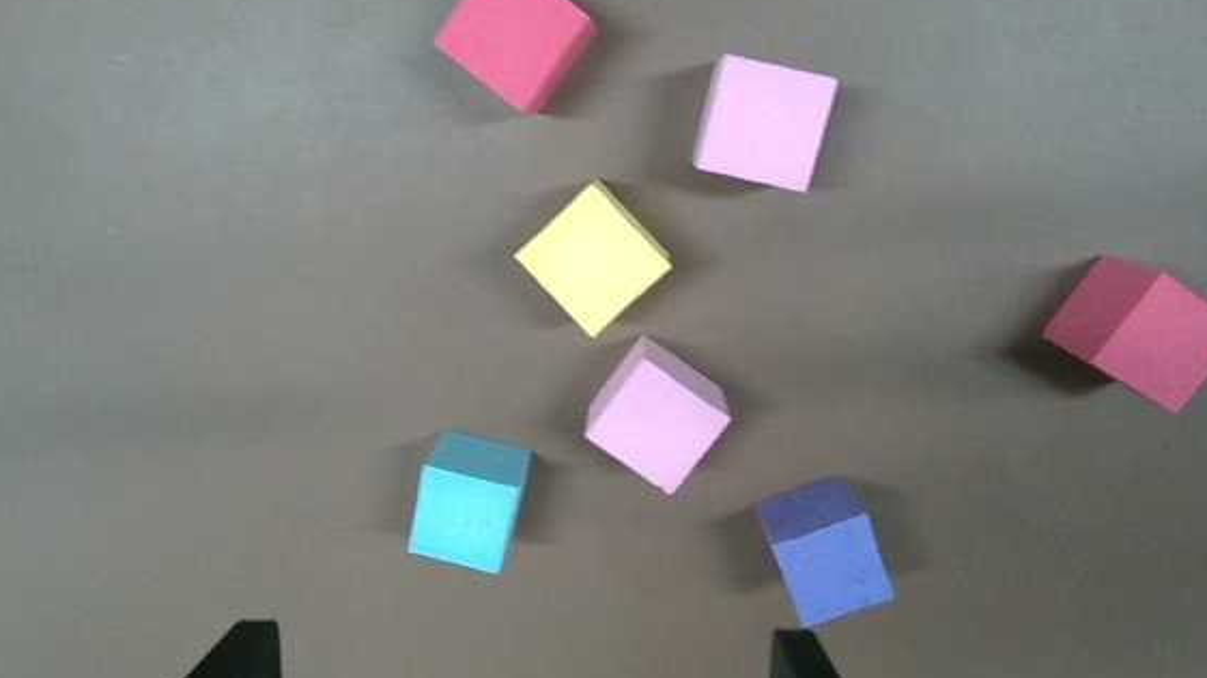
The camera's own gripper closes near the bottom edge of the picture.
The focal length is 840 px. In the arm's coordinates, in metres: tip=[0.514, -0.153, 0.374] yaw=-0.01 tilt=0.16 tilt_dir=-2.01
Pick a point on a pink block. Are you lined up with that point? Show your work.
Pink block: at (517, 33)
Spot straight below the gripper: (597, 335)
Offset right in the image ≈ -0.040 m
Offset up in the image ≈ 0.163 m
Image right, in the arm's axes = (cos(yaw), sin(yaw)) = (cos(-0.01), sin(-0.01)) = (1.000, -0.010)
Image up, in the arm's axes = (-sin(yaw), cos(yaw)) = (0.010, 1.000)
Move = offset right * image right + offset up * image up = -0.040 * (1.000, -0.010) + 0.163 * (0.010, 1.000) = (-0.038, 0.163) m
Target = tip + move = (0.514, -0.153) + (-0.038, 0.163) = (0.476, 0.010) m
Distance to move = sqrt((-0.038)^2 + 0.163^2) = 0.167 m
Lined up (within 0.02 m)? 0.167 >= 0.02, so no
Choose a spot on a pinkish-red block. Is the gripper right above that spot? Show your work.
Pinkish-red block: at (1128, 319)
Spot straight below the gripper: (597, 335)
Offset right in the image ≈ 0.291 m
Offset up in the image ≈ 0.006 m
Image right, in the arm's axes = (cos(yaw), sin(yaw)) = (cos(-0.01), sin(-0.01)) = (1.000, -0.010)
Image up, in the arm's axes = (-sin(yaw), cos(yaw)) = (0.010, 1.000)
Move = offset right * image right + offset up * image up = 0.291 * (1.000, -0.010) + 0.006 * (0.010, 1.000) = (0.291, 0.003) m
Target = tip + move = (0.514, -0.153) + (0.291, 0.003) = (0.805, -0.150) m
Distance to move = sqrt(0.291^2 + 0.003^2) = 0.291 m
Lined up (within 0.02 m)? 0.291 >= 0.02, so no
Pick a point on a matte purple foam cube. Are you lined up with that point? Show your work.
Matte purple foam cube: at (767, 115)
Spot straight below the gripper: (597, 335)
Offset right in the image ≈ 0.091 m
Offset up in the image ≈ 0.118 m
Image right, in the arm's axes = (cos(yaw), sin(yaw)) = (cos(-0.01), sin(-0.01)) = (1.000, -0.010)
Image up, in the arm's axes = (-sin(yaw), cos(yaw)) = (0.010, 1.000)
Move = offset right * image right + offset up * image up = 0.091 * (1.000, -0.010) + 0.118 * (0.010, 1.000) = (0.092, 0.117) m
Target = tip + move = (0.514, -0.153) + (0.092, 0.117) = (0.606, -0.036) m
Distance to move = sqrt(0.092^2 + 0.117^2) = 0.149 m
Lined up (within 0.02 m)? 0.149 >= 0.02, so no
